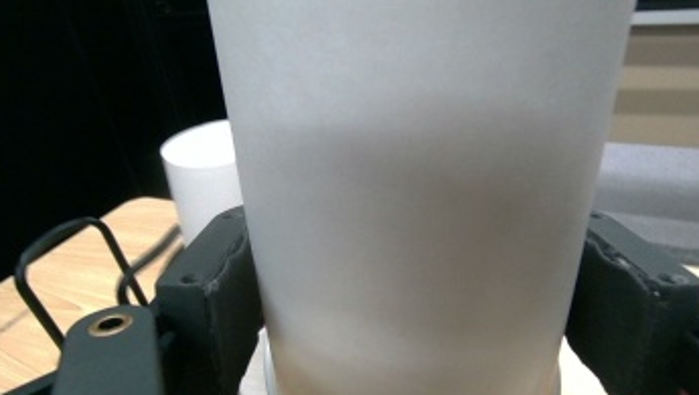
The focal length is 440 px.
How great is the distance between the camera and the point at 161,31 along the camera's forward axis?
1.28 meters

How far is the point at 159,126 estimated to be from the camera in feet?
4.63

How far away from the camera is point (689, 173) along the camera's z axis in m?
1.80

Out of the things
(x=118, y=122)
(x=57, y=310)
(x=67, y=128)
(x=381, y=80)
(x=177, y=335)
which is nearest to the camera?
(x=381, y=80)

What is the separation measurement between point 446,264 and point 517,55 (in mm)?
26

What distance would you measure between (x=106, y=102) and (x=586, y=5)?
4.602 feet

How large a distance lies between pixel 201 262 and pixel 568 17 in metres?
0.06

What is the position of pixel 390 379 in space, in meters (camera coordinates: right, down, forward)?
(0.006, 0.028, 0.065)

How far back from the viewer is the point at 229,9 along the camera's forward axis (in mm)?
54

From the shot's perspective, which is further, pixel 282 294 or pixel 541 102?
pixel 282 294

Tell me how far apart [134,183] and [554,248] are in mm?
1460

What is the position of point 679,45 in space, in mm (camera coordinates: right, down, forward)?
(892, -411, 1146)

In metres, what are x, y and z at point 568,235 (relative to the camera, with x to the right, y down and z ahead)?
(0.031, 0.006, 0.061)

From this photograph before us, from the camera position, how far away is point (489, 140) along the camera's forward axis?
4.9 cm

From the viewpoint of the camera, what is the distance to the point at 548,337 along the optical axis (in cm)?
6.9

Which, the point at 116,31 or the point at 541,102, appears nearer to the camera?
the point at 541,102

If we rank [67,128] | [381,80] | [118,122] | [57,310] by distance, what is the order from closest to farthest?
[381,80], [57,310], [67,128], [118,122]

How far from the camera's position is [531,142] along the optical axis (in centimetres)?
5.0

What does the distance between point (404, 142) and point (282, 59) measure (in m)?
0.02

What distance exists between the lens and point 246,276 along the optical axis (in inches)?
3.14

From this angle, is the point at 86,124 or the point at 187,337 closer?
the point at 187,337

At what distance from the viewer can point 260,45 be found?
0.05 m

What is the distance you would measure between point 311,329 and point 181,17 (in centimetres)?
140.1
